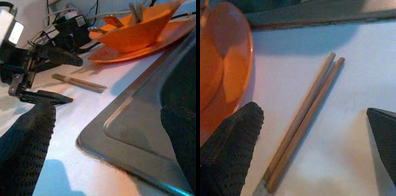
Input: What's the camera's distance to the chopsticks near (79,83)? Use centimeters. Number only.
Output: 31.1
Input: What's the length of the vector from the surface at (163,110) to the chopsticks near (79,83)? Use centimeters. Number only.
Output: 23.0
Input: closer one? the surface at (23,162) / the surface at (63,94)
Output: surface at (23,162)
Input: depth of the surface at (132,170)
Use centimeters. Number only.
Output: 12.2
Input: How far away does the surface at (134,182) sit from the point where this was shot? Use centimeters. Number only.
Output: 11.6
